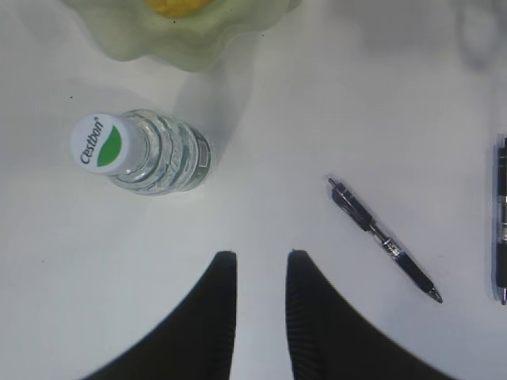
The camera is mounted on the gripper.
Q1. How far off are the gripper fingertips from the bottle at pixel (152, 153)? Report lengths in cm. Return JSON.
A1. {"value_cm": 12.5}

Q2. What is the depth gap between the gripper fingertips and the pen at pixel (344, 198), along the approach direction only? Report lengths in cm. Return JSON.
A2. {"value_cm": 22.4}

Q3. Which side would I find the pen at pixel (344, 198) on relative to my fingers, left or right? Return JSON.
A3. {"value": "right"}

